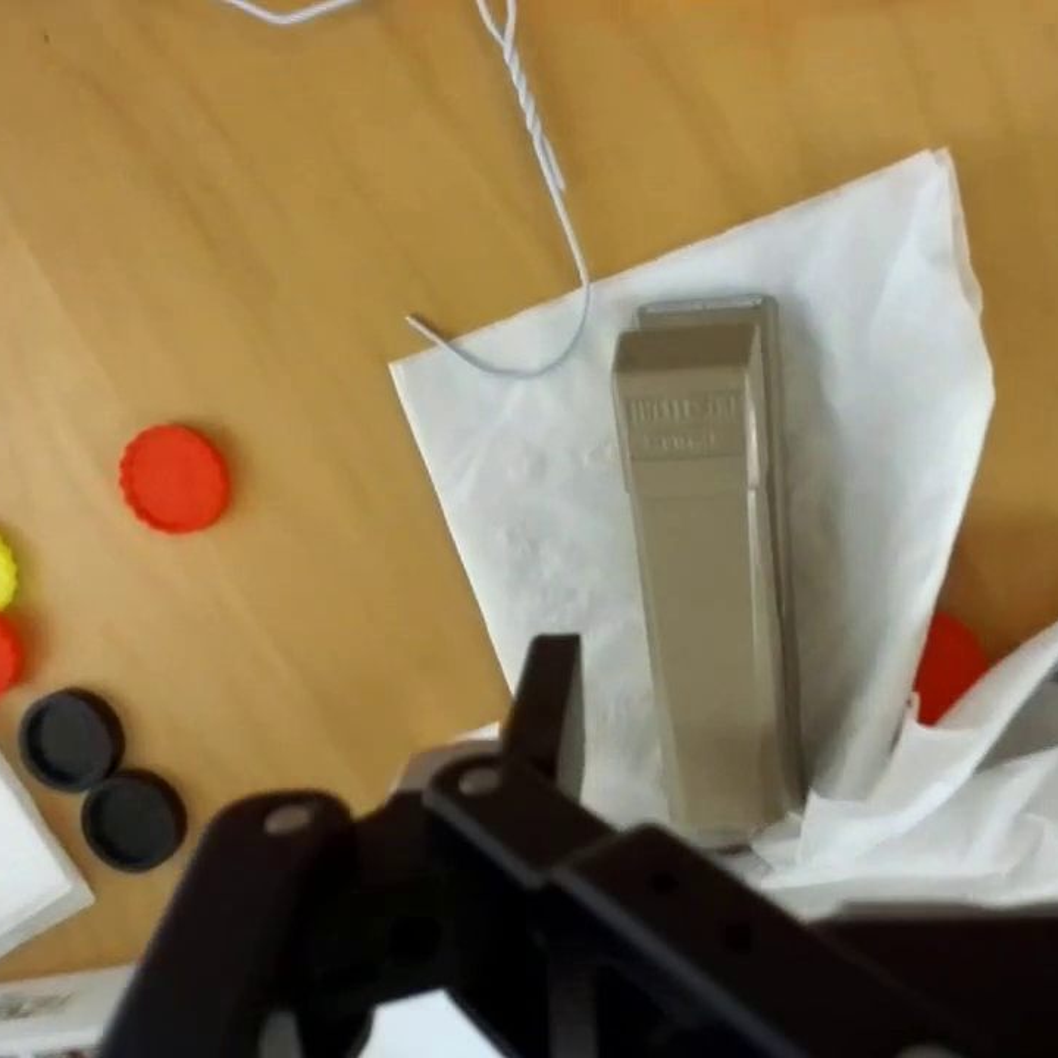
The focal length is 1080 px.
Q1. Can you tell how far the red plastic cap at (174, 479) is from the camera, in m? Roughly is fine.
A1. 0.32 metres

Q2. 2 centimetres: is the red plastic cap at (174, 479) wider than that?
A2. yes

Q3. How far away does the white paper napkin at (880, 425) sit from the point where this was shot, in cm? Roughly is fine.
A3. 27 centimetres

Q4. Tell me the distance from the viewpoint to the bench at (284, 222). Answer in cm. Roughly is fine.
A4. 31 centimetres

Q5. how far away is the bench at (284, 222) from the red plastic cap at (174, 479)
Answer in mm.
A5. 83 millimetres

